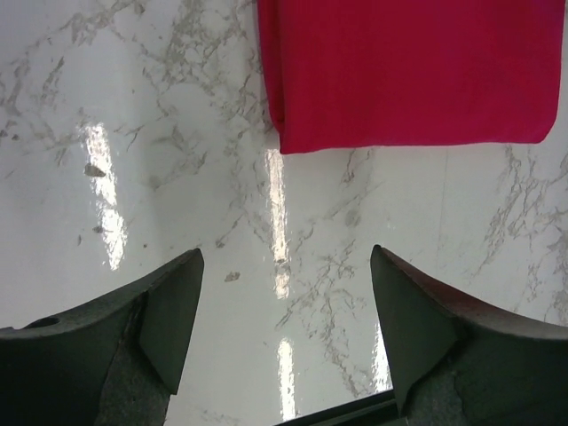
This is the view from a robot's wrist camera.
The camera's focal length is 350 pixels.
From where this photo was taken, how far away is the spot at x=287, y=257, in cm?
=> 24.2 cm
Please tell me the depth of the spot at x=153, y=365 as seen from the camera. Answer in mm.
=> 97 mm
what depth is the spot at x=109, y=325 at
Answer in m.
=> 0.074 m
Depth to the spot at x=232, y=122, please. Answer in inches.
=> 8.1 in
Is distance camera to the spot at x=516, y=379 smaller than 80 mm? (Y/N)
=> Y
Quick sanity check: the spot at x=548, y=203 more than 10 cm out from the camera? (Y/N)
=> Y
